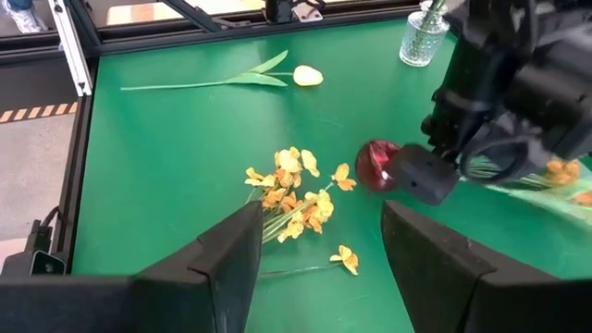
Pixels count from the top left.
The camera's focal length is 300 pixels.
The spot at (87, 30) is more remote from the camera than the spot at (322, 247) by 6.4 inches.
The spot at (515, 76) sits 9.2 inches from the camera.
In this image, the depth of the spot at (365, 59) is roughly 22.9 inches.
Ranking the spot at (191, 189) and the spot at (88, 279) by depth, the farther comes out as the spot at (191, 189).
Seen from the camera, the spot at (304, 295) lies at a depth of 12.5 inches.
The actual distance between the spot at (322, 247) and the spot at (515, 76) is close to 9.8 inches.
